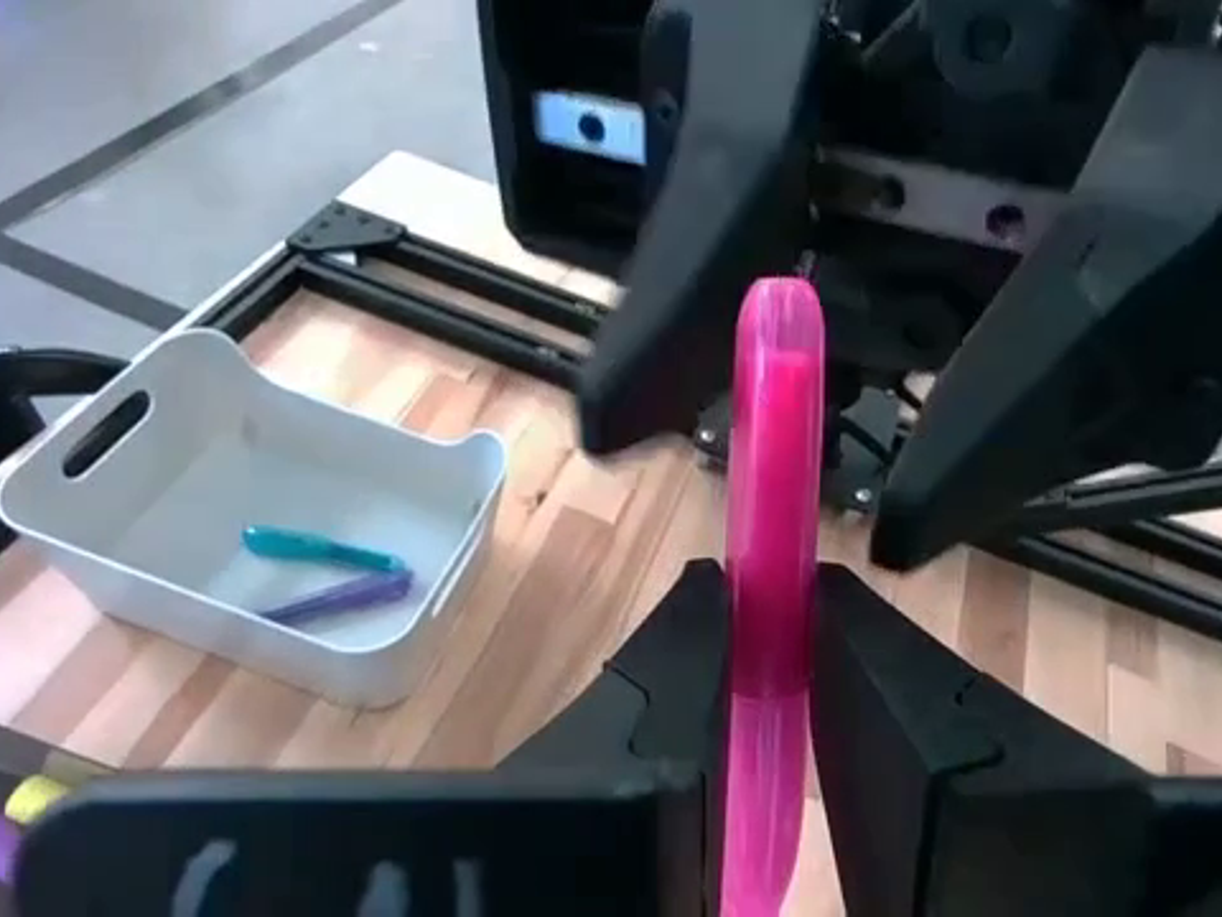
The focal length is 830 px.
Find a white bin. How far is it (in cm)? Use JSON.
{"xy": [240, 510], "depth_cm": 45.5}
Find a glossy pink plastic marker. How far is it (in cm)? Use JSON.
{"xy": [772, 587], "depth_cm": 9.5}
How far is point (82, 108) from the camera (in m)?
1.82
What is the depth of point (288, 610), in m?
0.42
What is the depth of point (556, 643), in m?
0.45
